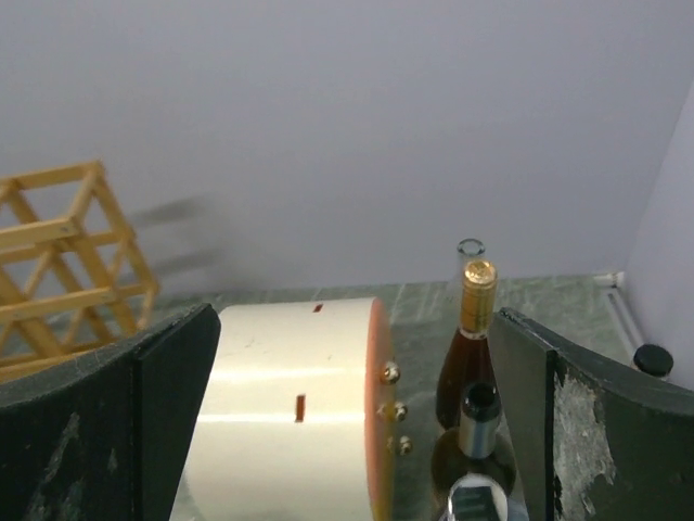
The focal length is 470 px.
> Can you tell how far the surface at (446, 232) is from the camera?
about 30.0 inches
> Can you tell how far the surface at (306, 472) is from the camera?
about 15.7 inches
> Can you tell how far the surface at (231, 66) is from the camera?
about 24.2 inches
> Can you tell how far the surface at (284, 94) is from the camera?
about 25.0 inches
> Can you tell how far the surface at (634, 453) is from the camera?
about 2.6 inches
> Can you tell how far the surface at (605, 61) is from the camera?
about 22.3 inches
